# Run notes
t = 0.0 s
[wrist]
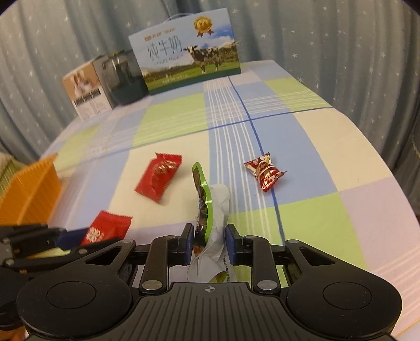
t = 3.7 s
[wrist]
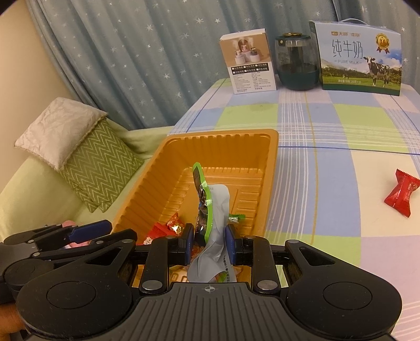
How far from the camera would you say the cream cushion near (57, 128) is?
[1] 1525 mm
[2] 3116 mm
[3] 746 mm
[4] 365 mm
3
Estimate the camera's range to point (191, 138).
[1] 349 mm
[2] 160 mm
1
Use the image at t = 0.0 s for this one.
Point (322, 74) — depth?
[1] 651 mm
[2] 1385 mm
1
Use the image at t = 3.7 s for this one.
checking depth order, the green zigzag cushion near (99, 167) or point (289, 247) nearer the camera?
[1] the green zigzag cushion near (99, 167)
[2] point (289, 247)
2
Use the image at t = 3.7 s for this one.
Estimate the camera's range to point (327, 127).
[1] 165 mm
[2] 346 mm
2
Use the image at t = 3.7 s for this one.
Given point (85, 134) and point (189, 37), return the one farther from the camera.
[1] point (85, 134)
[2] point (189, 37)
1
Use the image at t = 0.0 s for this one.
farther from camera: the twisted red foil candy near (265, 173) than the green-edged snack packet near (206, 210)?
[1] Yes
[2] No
1
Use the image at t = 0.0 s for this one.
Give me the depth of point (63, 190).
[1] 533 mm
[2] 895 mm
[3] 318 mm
3
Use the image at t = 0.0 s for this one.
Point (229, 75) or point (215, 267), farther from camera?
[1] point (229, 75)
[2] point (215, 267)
1
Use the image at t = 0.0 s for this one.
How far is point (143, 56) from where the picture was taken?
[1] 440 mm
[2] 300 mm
1
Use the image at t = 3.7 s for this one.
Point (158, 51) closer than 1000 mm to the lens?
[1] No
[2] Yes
2
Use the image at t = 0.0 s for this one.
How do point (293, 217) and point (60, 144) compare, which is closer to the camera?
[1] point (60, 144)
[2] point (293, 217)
2
